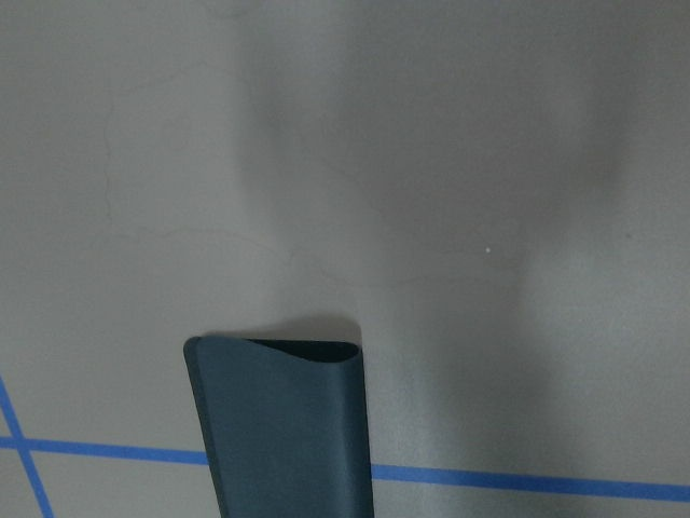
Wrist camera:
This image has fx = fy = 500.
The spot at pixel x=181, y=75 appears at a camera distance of 0.22 m.
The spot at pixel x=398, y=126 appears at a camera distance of 0.21 m.
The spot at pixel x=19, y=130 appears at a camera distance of 0.25 m.
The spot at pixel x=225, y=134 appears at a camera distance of 0.22 m.
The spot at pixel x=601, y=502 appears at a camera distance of 0.24 m.
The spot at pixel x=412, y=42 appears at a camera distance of 0.19 m.
